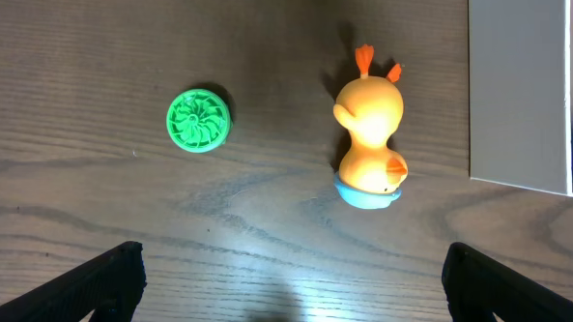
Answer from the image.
Query: Distance the end effector must still advance to draw even with the toy at [369, 177]? Report lengths in cm. Tell me briefly.
Result: 12.9cm or so.
Query: Give the lateral move that would center the gripper on the toy at [369, 177]. Report lengths in cm. Answer in a sentence.
Result: It comes to 5.9cm to the right.
